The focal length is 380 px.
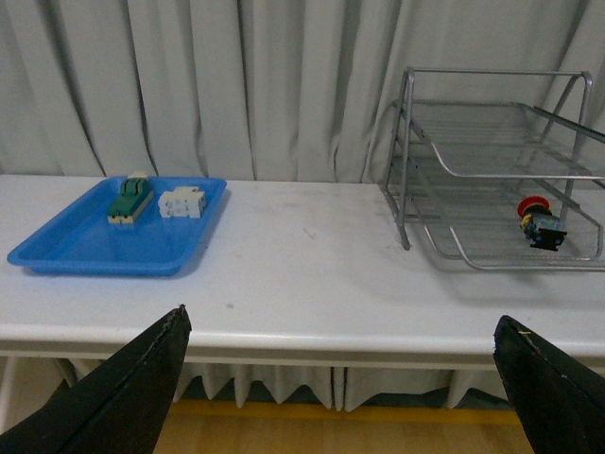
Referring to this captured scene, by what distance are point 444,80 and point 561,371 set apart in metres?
0.725

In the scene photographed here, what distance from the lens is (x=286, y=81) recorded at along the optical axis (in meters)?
0.727

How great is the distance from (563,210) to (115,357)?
0.760 m

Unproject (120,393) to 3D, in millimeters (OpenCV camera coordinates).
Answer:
(-34, 30, 70)

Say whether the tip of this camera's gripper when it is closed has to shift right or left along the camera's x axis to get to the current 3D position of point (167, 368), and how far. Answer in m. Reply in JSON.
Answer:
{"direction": "left", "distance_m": 0.040}

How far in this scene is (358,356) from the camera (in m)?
0.454

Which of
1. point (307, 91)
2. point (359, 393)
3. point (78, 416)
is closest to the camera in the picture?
point (78, 416)

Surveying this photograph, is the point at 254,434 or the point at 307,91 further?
the point at 254,434

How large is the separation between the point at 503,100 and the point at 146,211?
2.337 ft

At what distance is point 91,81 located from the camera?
72.8cm

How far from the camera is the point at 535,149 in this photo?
0.669 meters

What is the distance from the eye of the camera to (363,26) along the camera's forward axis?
65.9cm

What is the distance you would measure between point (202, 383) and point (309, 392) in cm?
35.0

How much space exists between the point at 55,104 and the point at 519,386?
0.904 metres

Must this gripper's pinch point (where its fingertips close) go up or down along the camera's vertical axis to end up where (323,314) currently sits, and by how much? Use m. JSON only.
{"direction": "down", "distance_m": 0.083}

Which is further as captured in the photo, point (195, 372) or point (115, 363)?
point (195, 372)

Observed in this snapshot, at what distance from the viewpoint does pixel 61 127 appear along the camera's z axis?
0.776 metres

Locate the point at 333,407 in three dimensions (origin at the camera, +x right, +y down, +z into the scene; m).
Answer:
(0.098, 0.552, 1.188)

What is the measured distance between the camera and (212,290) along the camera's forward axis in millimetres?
519

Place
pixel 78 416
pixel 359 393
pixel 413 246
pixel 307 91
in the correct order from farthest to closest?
pixel 359 393 > pixel 307 91 > pixel 413 246 > pixel 78 416

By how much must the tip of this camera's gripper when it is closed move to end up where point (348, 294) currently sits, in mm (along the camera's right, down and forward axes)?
(54, 63, 415)

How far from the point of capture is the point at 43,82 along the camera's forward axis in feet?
2.373

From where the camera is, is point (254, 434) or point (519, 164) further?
point (254, 434)

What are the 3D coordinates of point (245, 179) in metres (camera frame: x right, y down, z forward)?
(-0.127, -0.119, 0.846)

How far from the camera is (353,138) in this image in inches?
30.51

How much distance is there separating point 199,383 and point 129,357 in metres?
1.283

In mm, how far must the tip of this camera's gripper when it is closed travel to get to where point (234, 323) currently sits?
387
